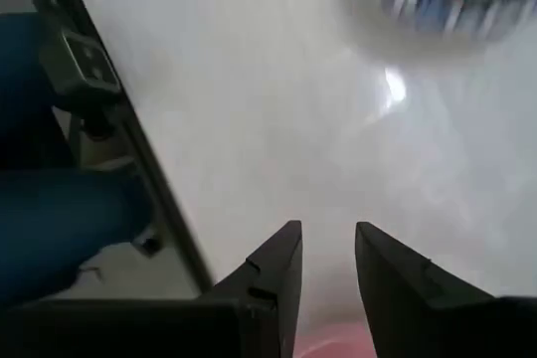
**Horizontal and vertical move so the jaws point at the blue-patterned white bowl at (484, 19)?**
Right 12.6 centimetres, then up 8.4 centimetres

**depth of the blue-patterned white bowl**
23.4 centimetres

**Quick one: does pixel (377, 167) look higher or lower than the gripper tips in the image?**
Higher

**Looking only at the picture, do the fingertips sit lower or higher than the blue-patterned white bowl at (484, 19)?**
Lower

